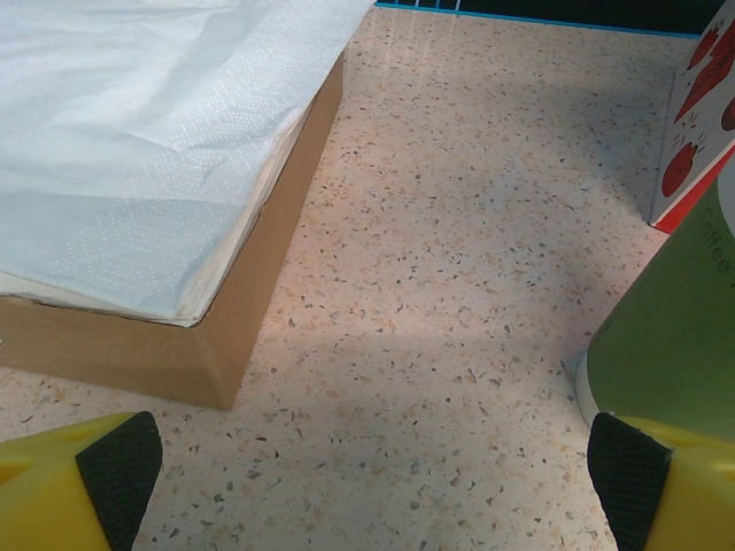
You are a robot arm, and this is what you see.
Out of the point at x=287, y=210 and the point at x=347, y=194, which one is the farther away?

I'd go with the point at x=347, y=194.

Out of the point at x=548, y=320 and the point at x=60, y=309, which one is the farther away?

I'd go with the point at x=548, y=320.

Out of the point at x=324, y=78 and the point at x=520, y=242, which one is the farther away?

I'd go with the point at x=520, y=242.

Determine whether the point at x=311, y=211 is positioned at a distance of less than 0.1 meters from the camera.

no

